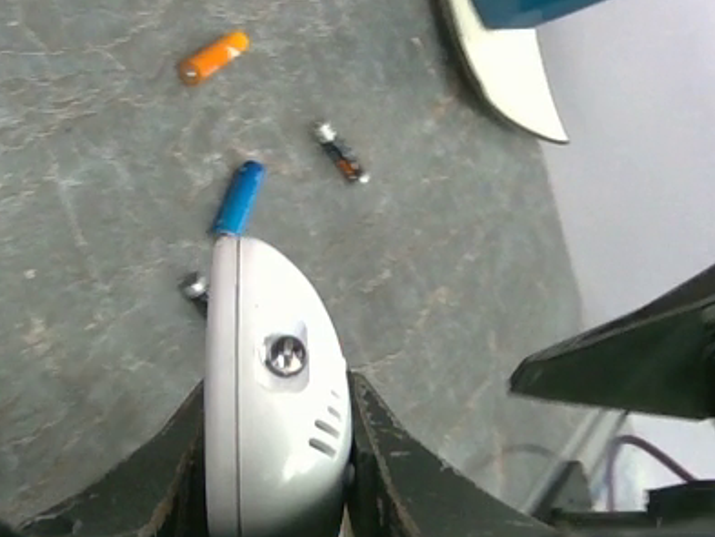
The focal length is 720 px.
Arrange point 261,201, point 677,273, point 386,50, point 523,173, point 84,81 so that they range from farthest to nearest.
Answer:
point 677,273, point 523,173, point 386,50, point 261,201, point 84,81

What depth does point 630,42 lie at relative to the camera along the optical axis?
2.255 feet

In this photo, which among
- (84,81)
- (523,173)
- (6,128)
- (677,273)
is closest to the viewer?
(6,128)

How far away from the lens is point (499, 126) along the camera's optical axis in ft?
2.024

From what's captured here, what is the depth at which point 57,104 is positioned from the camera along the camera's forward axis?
233 mm

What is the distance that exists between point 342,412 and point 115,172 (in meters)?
0.184

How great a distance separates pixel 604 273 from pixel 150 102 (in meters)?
0.561

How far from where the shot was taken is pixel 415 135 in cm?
47.0

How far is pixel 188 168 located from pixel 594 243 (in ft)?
1.757

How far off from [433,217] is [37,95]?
0.284 meters

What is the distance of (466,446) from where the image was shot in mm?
435

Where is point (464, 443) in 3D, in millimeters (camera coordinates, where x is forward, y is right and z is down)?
(434, 64, 106)

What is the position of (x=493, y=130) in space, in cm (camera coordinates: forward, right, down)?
(60.5, 11.1, -11.4)

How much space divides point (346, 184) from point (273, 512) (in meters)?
0.304

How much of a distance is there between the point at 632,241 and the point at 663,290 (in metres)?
0.055

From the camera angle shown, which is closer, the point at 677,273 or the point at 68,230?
the point at 68,230

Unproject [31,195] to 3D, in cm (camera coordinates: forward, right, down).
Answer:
(21.6, -10.2, -2.3)

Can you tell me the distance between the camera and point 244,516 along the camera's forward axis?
0.087 m

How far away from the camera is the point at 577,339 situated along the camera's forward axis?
0.219 m

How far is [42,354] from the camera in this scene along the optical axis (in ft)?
0.679

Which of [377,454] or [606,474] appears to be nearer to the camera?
[377,454]

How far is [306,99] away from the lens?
1.204ft

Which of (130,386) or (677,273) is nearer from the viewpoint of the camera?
(130,386)
